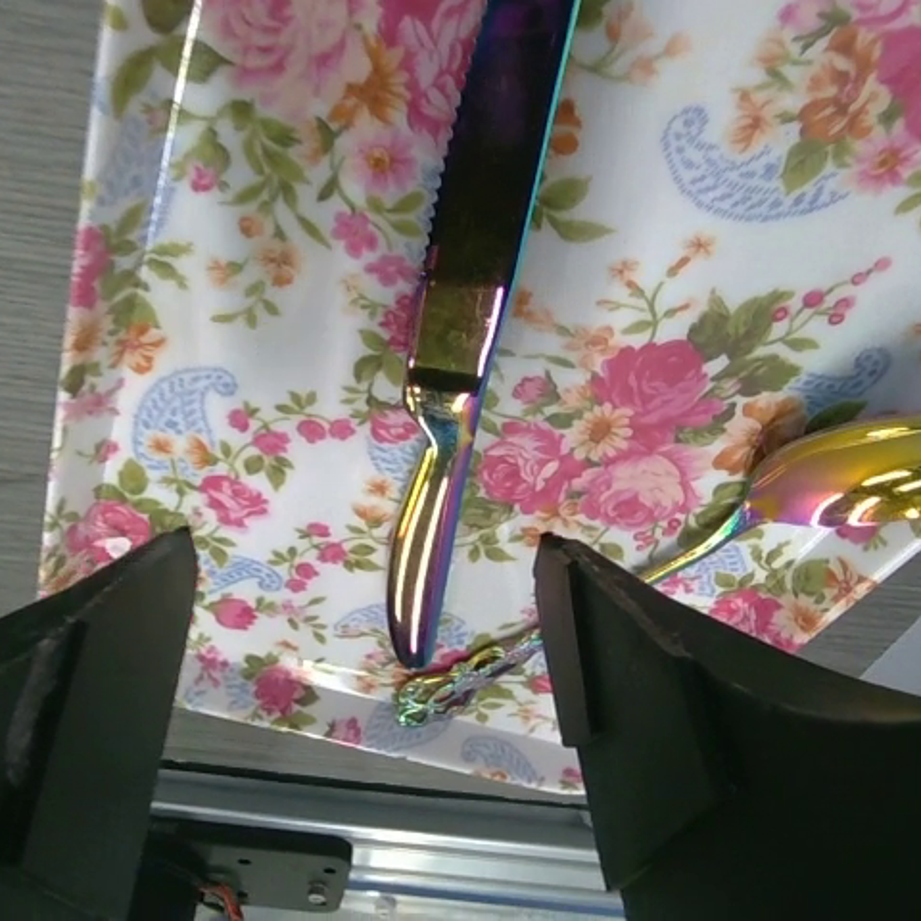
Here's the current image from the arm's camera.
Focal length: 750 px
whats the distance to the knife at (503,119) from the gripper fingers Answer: around 8 centimeters
